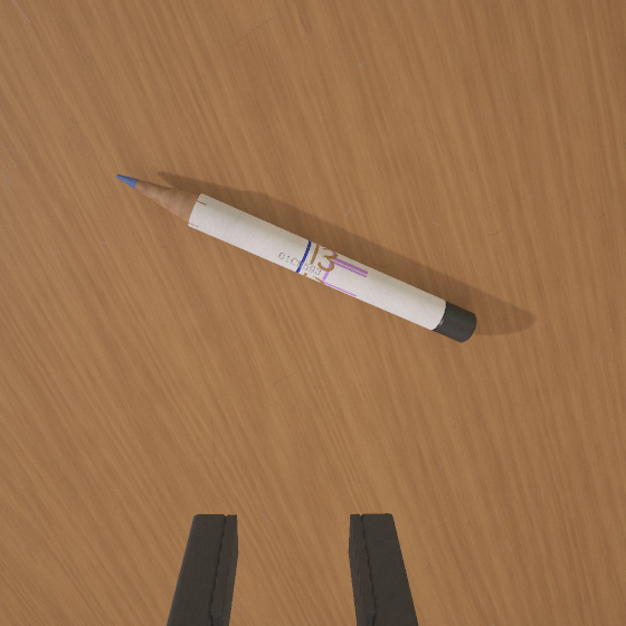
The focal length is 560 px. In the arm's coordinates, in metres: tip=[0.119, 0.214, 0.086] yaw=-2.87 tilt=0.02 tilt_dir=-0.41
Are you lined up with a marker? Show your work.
Marker: pixel (311, 259)
Going straight down, the gripper lands at: (299, 332)
Gap right in the image ≈ 0.004 m
Gap up in the image ≈ 0.032 m
Image right, in the arm's axes = (cos(yaw), sin(yaw)) = (cos(-2.87), sin(-2.87)) = (-0.963, -0.268)
Image up, in the arm's axes = (-sin(yaw), cos(yaw)) = (0.268, -0.963)
Move = gap right × image right + gap up × image up = 0.004 × (-0.963, -0.268) + 0.032 × (0.268, -0.963) = (0.005, -0.032) m
Goal = tip + move = (0.119, 0.214) + (0.005, -0.032) = (0.124, 0.182) m
Distance to move = √(0.005² + (-0.032)²) = 0.032 m
Lined up (within 0.02 m)? 0.032 ≥ 0.02, so no
